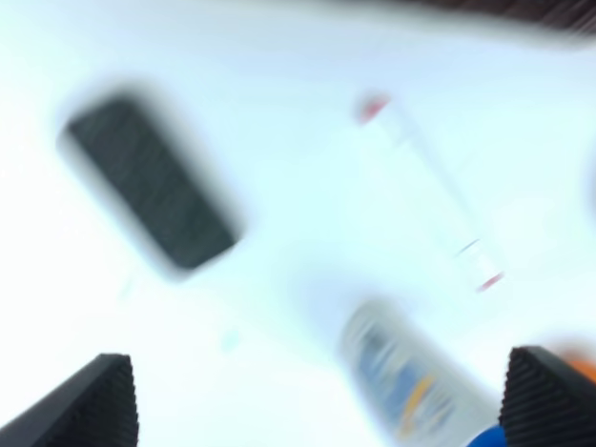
Point <332, 147> is farther from the camera than point <515, 420> by 0.228 m.
The distance between the lens and the white pen at <429, 192> is 0.369 m.
Measured from the camera, point <360, 288> is 0.373 m away.
A string stretched from point <495, 268> to the white pen at <429, 192> would measure 0.081 m.
The actual distance between point <13, 35> and point <332, 147> is close to 0.176 m.
